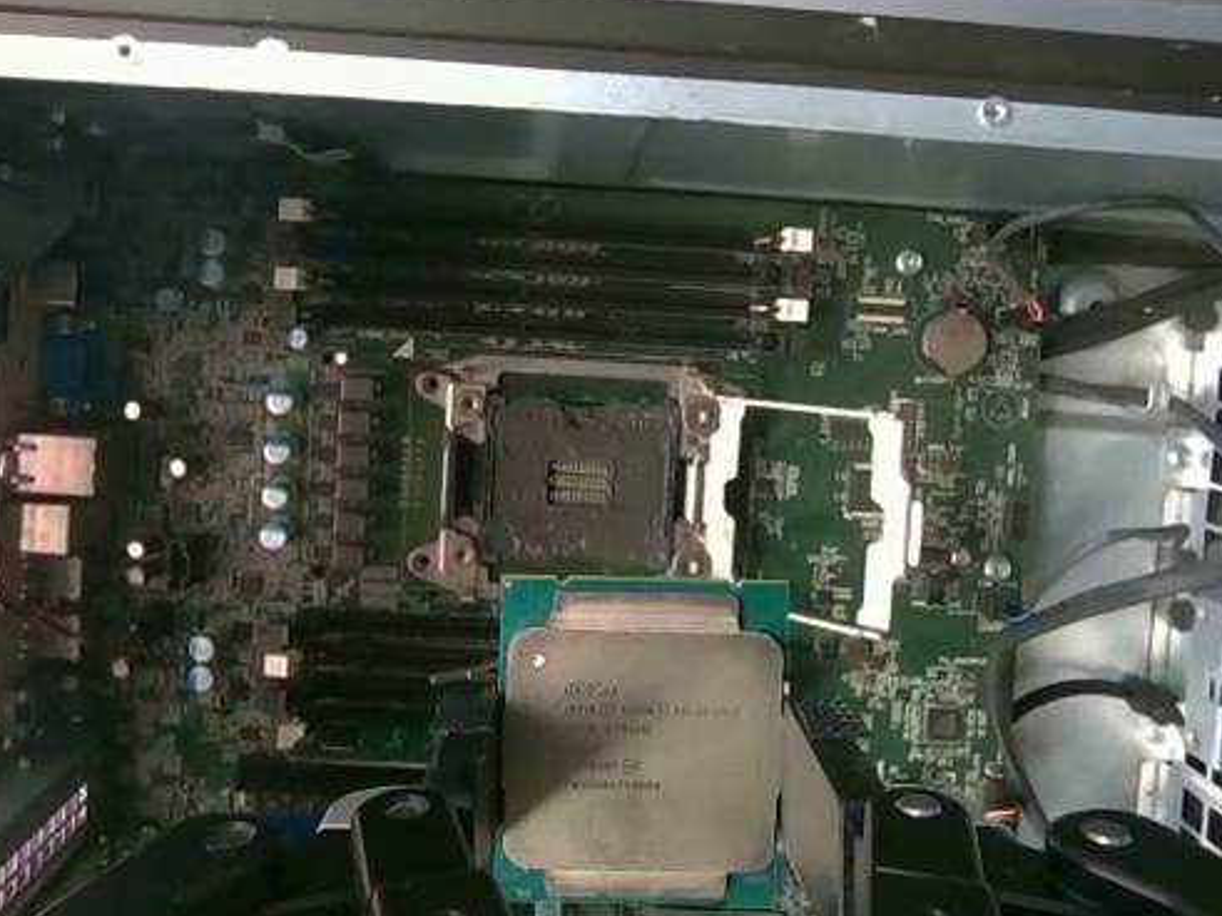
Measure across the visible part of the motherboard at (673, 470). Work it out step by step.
Physical size ≈ 28.4 cm
Edge pixels: (124, 492), (1027, 457)
Size in the image = √((1027 - 124)² + (492 - 457)²) = 904 px
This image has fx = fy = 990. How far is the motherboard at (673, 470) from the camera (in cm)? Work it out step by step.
Depth = focal length × physical size / size in the image = 990 × 28.4 / 904 = 31.1 cm
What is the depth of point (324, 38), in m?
0.155
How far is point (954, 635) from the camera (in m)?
0.314
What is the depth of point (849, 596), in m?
0.313
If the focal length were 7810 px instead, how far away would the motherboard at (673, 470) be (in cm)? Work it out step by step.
Depth = focal length × physical size / size in the image = 7810 × 28.4 / 904 = 245.4 cm
